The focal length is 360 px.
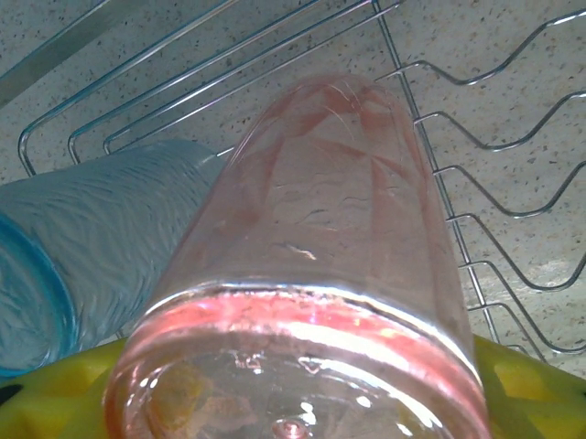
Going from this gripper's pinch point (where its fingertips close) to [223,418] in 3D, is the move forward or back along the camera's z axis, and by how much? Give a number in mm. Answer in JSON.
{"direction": "back", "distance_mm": 26}

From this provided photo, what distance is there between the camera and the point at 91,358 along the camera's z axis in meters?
0.077

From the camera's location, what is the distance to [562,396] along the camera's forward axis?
0.206ft

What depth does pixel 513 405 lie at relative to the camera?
0.071m

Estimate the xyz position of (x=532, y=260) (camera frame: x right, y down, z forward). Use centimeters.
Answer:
(15.8, 2.7, 23.2)

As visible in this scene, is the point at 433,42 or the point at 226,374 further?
the point at 433,42

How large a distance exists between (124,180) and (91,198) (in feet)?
0.076

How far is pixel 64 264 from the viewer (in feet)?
0.347

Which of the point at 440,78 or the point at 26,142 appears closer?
the point at 440,78

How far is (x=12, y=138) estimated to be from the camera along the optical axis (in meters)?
0.283

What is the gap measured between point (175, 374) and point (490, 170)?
0.224 metres

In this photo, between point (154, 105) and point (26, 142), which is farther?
point (26, 142)

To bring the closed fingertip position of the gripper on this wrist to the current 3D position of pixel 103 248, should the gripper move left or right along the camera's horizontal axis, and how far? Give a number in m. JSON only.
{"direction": "left", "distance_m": 0.066}

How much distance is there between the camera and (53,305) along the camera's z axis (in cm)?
10.5

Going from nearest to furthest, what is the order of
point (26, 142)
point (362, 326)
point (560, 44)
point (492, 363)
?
point (362, 326)
point (492, 363)
point (560, 44)
point (26, 142)

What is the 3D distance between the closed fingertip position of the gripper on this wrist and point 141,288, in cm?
7.1

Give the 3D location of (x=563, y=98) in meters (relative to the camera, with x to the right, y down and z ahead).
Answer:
(0.158, -0.070, 0.206)

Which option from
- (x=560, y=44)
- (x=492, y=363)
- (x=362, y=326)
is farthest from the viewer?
(x=560, y=44)

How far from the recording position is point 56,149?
10.95 inches

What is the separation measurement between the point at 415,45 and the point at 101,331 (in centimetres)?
22.0

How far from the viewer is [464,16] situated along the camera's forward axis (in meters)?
0.205

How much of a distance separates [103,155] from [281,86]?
14.9cm

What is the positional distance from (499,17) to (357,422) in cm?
23.2

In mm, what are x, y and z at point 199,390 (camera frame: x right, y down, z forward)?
(-17, 31, 65)

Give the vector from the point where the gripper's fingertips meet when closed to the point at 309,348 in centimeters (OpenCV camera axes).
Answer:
(0.2, -1.3, -3.5)

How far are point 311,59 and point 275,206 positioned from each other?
0.583 ft

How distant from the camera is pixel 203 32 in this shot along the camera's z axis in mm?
234
